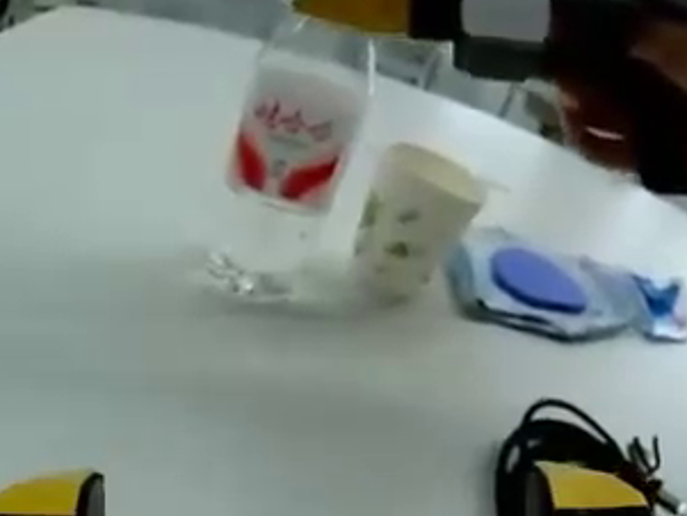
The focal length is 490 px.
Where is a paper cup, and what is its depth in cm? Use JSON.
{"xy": [411, 218], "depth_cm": 26.3}
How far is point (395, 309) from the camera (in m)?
0.292
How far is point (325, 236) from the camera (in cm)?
34.0
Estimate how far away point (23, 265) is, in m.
0.220
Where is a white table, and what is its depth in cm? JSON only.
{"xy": [46, 279], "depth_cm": 21.8}
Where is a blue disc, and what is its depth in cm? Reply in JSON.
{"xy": [537, 279], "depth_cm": 37.1}
